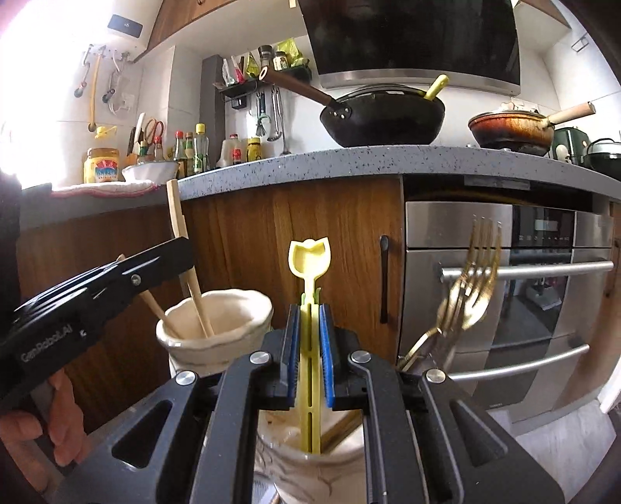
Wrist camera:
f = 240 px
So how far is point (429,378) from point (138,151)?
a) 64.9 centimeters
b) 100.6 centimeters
b) 100.6 centimeters
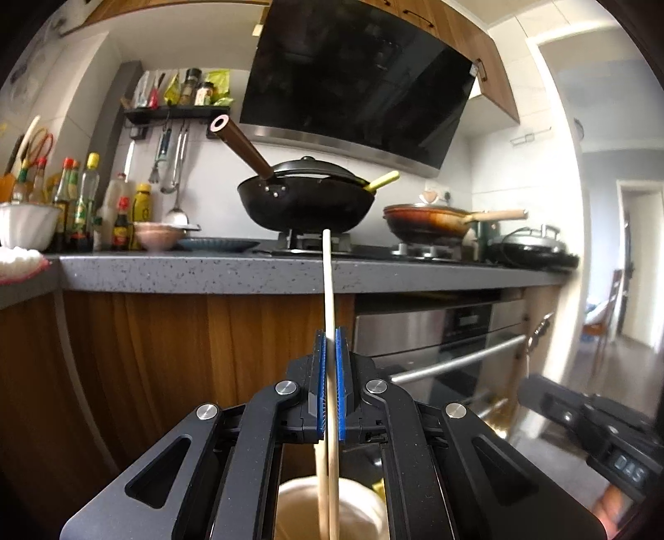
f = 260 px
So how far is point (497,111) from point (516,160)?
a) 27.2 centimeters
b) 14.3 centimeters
a) 27.2 centimeters
